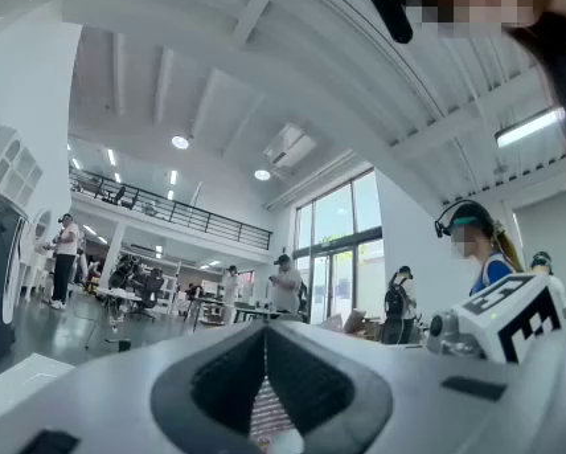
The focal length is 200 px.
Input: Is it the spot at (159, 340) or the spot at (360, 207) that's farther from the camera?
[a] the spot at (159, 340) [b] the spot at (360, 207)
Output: [b] the spot at (360, 207)
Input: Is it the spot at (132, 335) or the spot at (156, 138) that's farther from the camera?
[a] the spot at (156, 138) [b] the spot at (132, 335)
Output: [a] the spot at (156, 138)
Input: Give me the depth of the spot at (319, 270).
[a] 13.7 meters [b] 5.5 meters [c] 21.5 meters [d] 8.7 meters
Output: [b] 5.5 meters
